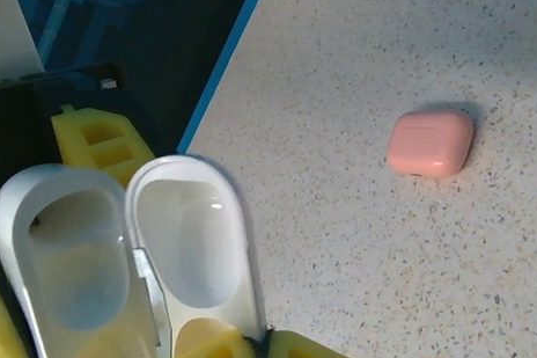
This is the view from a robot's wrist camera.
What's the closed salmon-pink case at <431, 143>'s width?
Approximately 5.5 cm.
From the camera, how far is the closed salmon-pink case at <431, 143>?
About 29.0 cm.
